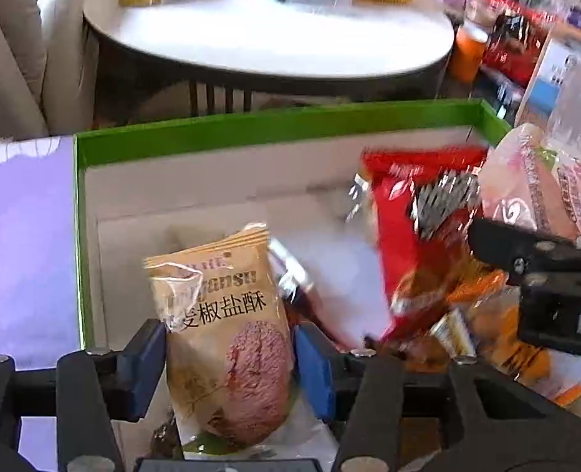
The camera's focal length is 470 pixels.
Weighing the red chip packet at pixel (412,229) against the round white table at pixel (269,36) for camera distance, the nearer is the red chip packet.
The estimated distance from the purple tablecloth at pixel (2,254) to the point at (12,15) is 36.0 cm.
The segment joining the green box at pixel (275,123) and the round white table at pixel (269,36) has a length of 49.9 cm.
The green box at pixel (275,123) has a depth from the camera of 26.2 cm.
